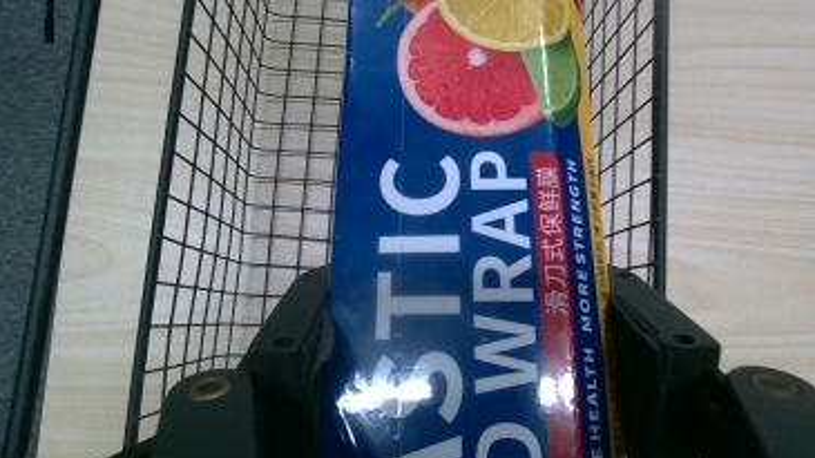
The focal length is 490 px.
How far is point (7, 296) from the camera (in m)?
0.872
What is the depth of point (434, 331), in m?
0.081
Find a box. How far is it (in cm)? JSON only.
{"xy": [467, 278], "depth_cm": 8.3}
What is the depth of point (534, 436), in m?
0.075
